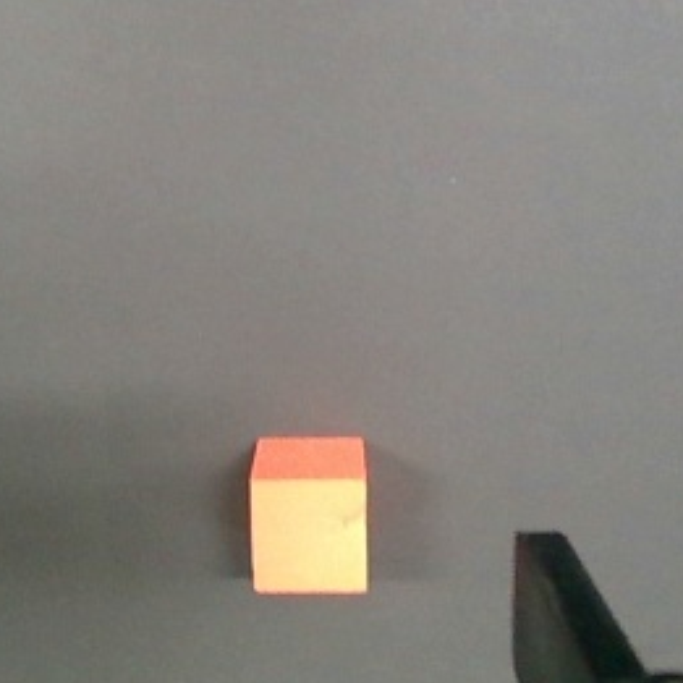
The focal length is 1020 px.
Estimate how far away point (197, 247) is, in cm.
57.6
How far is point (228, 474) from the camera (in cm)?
59.4
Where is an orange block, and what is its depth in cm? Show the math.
Pixel: (304, 480)
Edge pixels: (308, 438), (308, 592)
Apparent span = 592 - 438 = 154 px
Actual span ~ 8.3 cm
Depth = focal length * actual span / apparent span = 1020 * 8.3 / 154 = 55.0 cm
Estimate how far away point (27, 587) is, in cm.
61.2
